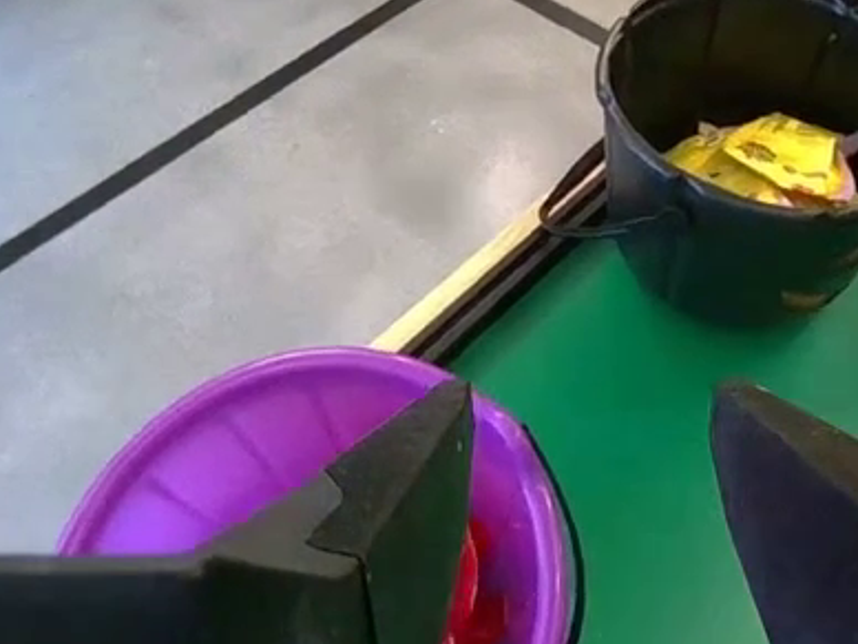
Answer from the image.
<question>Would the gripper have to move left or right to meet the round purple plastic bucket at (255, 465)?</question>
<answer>Left, no doubt.</answer>
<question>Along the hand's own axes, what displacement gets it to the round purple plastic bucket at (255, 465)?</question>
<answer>It's 4.9 inches left, 4.3 inches down and 5.9 inches forward.</answer>
